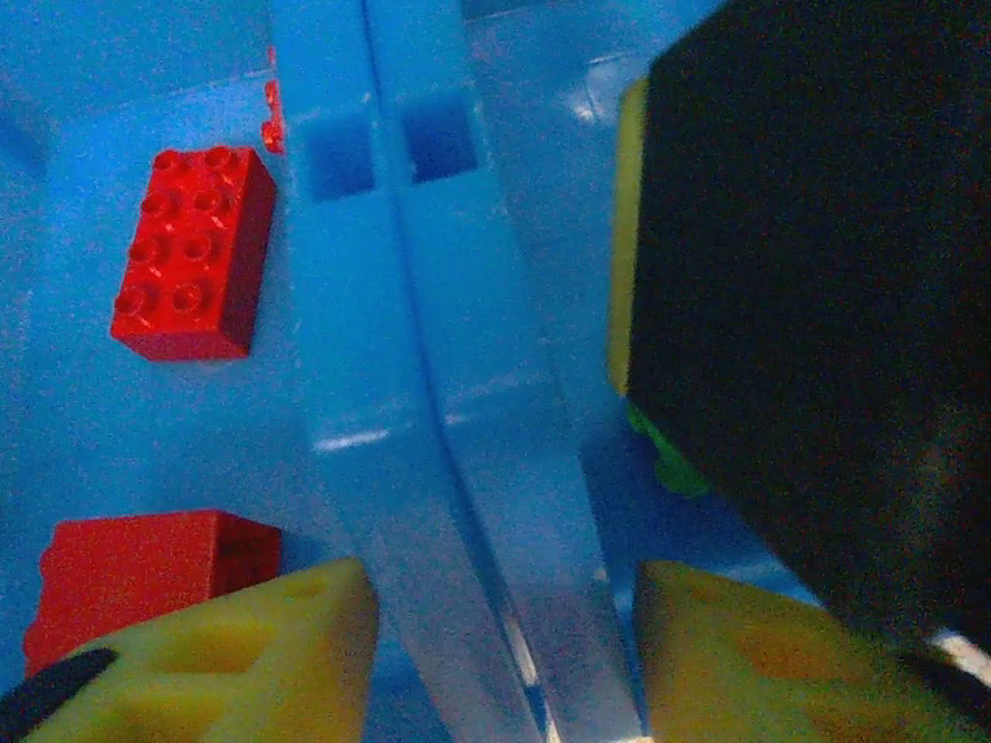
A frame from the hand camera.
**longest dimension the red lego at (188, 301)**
65 millimeters

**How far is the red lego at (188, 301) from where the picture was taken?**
168 millimeters

